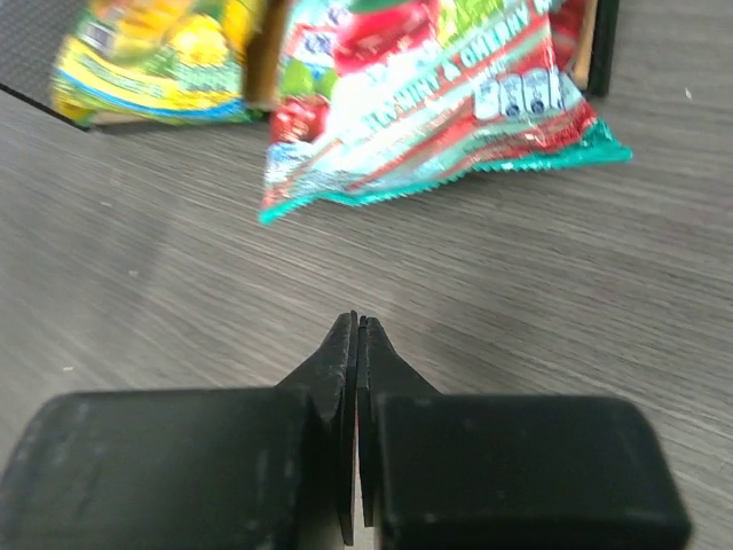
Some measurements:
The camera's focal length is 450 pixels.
Query: Of the spot at pixel (331, 346) and the spot at pixel (455, 128), which is a longer way from the camera?
Result: the spot at pixel (455, 128)
Query: Compare the depth of the spot at pixel (584, 95) and the spot at pixel (443, 31); which is closer to the camera?
Result: the spot at pixel (443, 31)
Query: What's the range from the camera to the spot at pixel (534, 350)? No need to be exact.
Result: 6 inches
Query: Tell me how far into the scene the spot at pixel (73, 159) sits, measured from the camera. No need to be exact.
Result: 12 inches
Query: depth of the spot at pixel (608, 144)
No need to be exact.
Result: 6 inches
Query: distance the spot at pixel (534, 350) and the spot at pixel (455, 128)
No need to be exact.
Result: 3 inches
